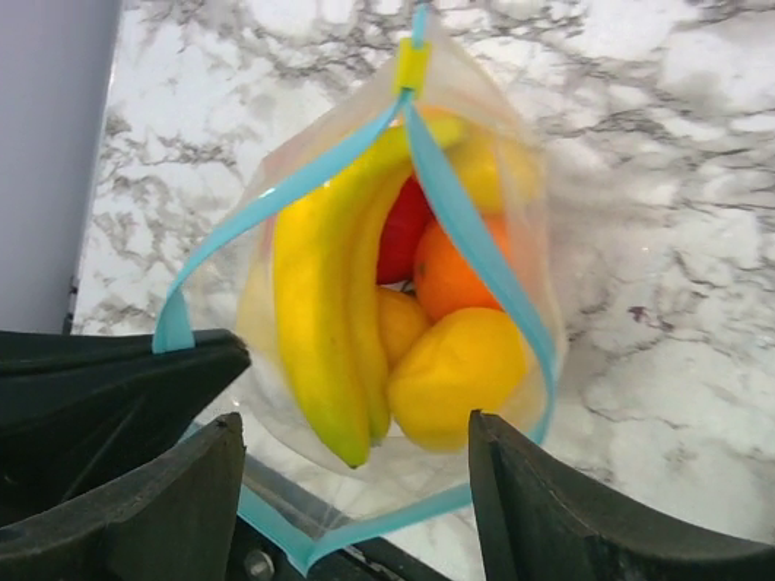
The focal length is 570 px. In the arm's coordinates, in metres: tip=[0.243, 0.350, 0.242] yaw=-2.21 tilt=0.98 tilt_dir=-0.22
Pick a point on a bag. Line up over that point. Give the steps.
Bag: pixel (362, 387)
Spot straight below the gripper: (519, 393)
Error right in the image ~ -0.075 m
Error up in the image ~ 0.002 m
Image right, in the arm's axes = (cos(yaw), sin(yaw)) = (cos(-2.21), sin(-2.21)) = (-0.597, -0.803)
Image up, in the arm's axes = (-sin(yaw), cos(yaw)) = (0.803, -0.597)
Move = error right * image right + error up * image up = -0.075 * (-0.597, -0.803) + 0.002 * (0.803, -0.597) = (0.046, 0.059) m
Target = tip + move = (0.243, 0.350) + (0.046, 0.059) = (0.289, 0.409) m
Distance to move = sqrt(0.046**2 + 0.059**2) = 0.075 m
Lined up before moving (within 0.02 m)? 0.075 >= 0.02, so no
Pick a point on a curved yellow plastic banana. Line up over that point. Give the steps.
Curved yellow plastic banana: pixel (326, 234)
Spot straight below the gripper: (519, 393)
Error right in the image ~ -0.071 m
Error up in the image ~ 0.073 m
Image right, in the arm's axes = (cos(yaw), sin(yaw)) = (cos(-2.21), sin(-2.21)) = (-0.597, -0.803)
Image up, in the arm's axes = (-sin(yaw), cos(yaw)) = (0.803, -0.597)
Move = error right * image right + error up * image up = -0.071 * (-0.597, -0.803) + 0.073 * (0.803, -0.597) = (0.101, 0.013) m
Target = tip + move = (0.243, 0.350) + (0.101, 0.013) = (0.344, 0.363) m
Distance to move = sqrt(0.101**2 + 0.013**2) = 0.102 m
Lined up before moving (within 0.02 m)? 0.102 >= 0.02, so no
